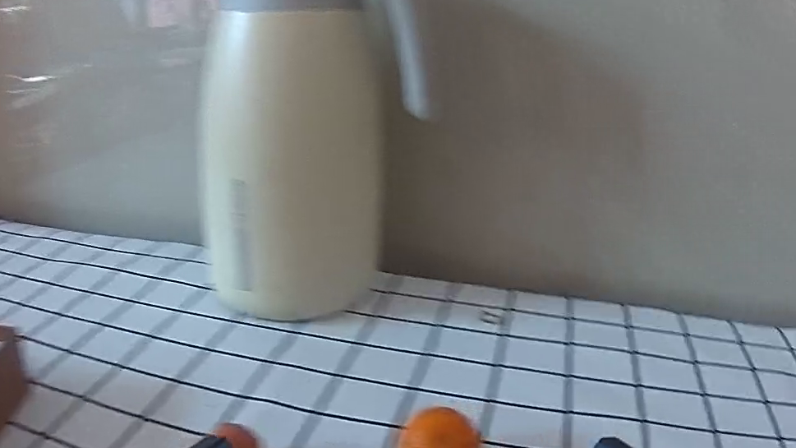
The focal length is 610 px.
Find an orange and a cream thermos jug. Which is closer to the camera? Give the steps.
Orange: at (436, 444), depth ≈ 28.6 cm
Cream thermos jug: at (290, 84), depth ≈ 37.0 cm
Comparison: 28.6 < 37.0
Closer: orange
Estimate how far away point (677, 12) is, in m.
0.40
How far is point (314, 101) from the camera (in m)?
0.38
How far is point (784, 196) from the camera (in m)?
0.44
